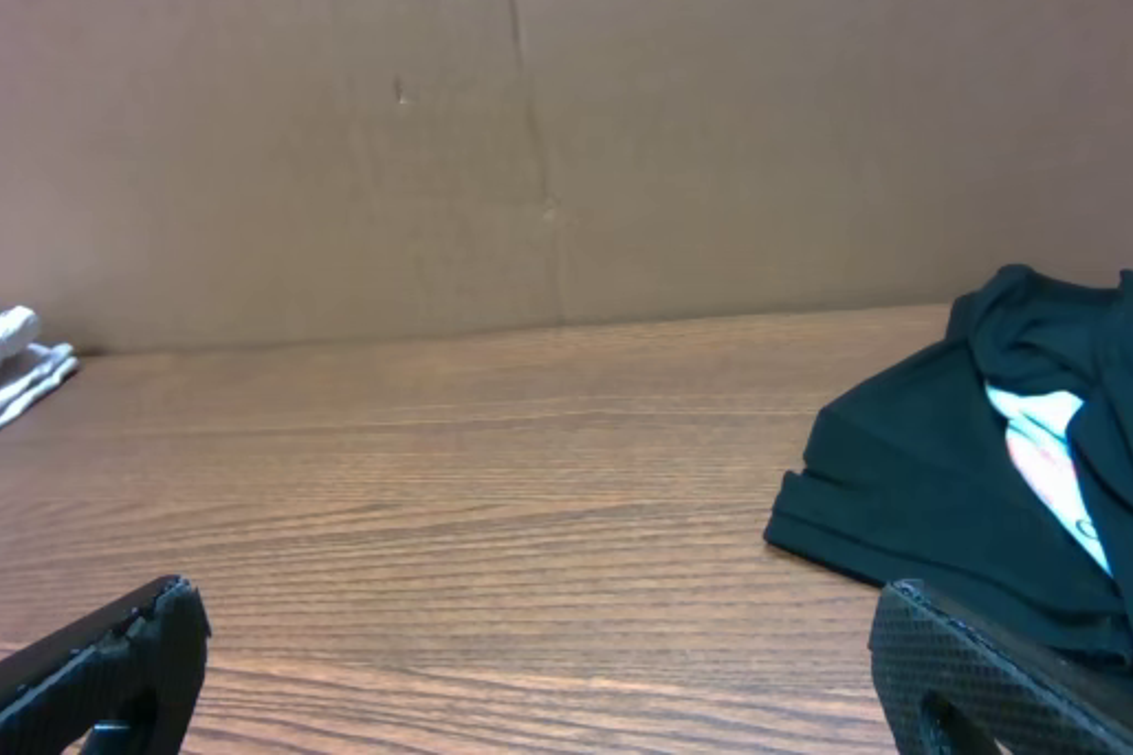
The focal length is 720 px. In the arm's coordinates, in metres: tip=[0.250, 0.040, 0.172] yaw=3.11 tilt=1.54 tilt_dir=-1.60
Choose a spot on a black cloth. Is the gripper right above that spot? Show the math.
Black cloth: at (911, 505)
Where the gripper would land: below the picture
Error right in the picture ≈ 0.163 m
Error up in the picture ≈ 0.220 m
Picture right, in the arm's axes = (cos(yaw), sin(yaw)) = (cos(3.11), sin(3.11)) = (-1.000, 0.032)
Picture up, in the arm's axes = (-sin(yaw), cos(yaw)) = (-0.032, -1.000)
Move = error right × picture right + error up × picture up = 0.163 × (-1.000, 0.032) + 0.220 × (-0.032, -1.000) = (-0.170, -0.215) m
New position = tip + move = (0.250, 0.040) + (-0.170, -0.215) = (0.080, -0.175) m
Distance to move = √((-0.170)² + (-0.215)²) = 0.274 m
Lined up (within 0.02 m)? 0.274 ≥ 0.02, so no
